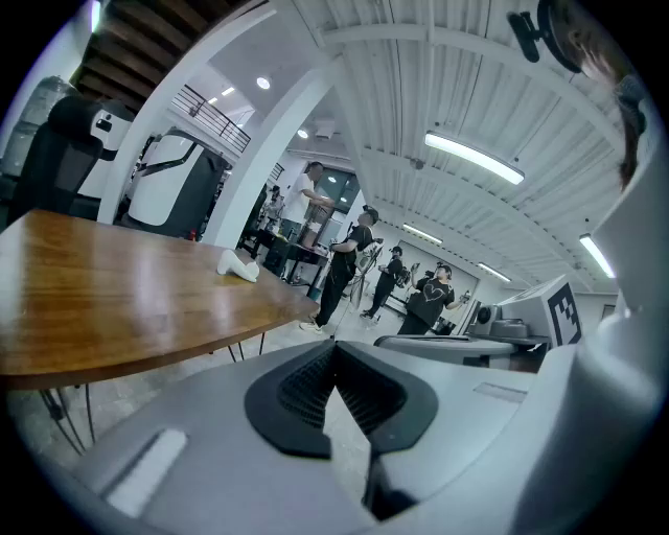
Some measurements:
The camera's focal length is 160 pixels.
Q: Which is nearer to the camera, would you say: the surface at x=409, y=219 or the surface at x=368, y=143?
Options: the surface at x=409, y=219 | the surface at x=368, y=143
A: the surface at x=368, y=143
Q: In the actual world, the surface at x=208, y=176 is how far from the surface at x=368, y=143?
Options: 35 ft | 8 ft | 4 ft | 17 ft
A: 8 ft
Q: The surface at x=208, y=176 is how far from the camera?
Options: 2 ft | 1 ft | 7 ft | 4 ft
A: 4 ft
Q: the camera and the surface at x=411, y=242 less than 30 ft apart?
Options: Yes | No
A: Yes
Q: Distance, the surface at x=409, y=219 to the surface at x=273, y=145?
Options: 13 ft | 9 ft | 20 ft
A: 13 ft
Q: the depth at the surface at x=461, y=183?
Options: 6 ft | 12 ft
A: 6 ft
Q: How far from the camera would you say the surface at x=273, y=145 is?
Options: 6 ft | 4 ft | 11 ft | 20 ft
A: 4 ft
Q: Camera distance of the surface at x=258, y=138?
Options: 3 ft | 2 ft
A: 3 ft
